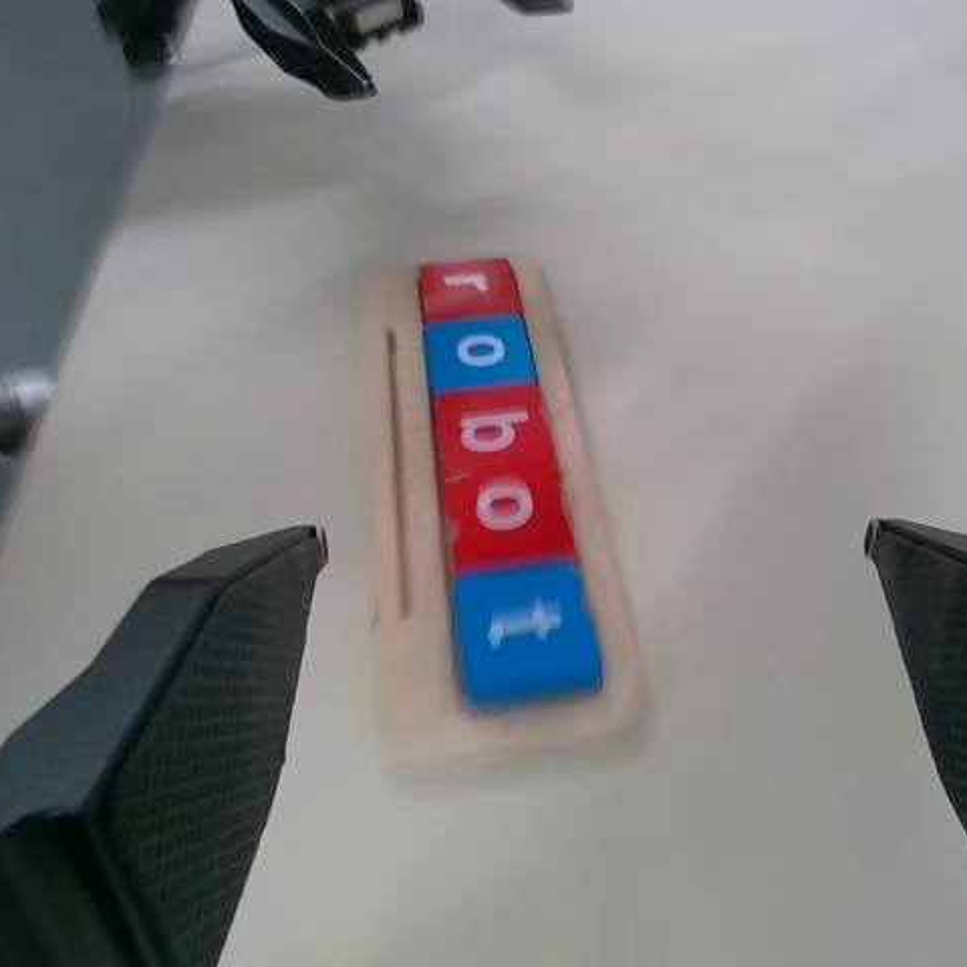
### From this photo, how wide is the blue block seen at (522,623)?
About 3.3 centimeters.

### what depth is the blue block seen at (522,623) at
About 19.3 centimeters.

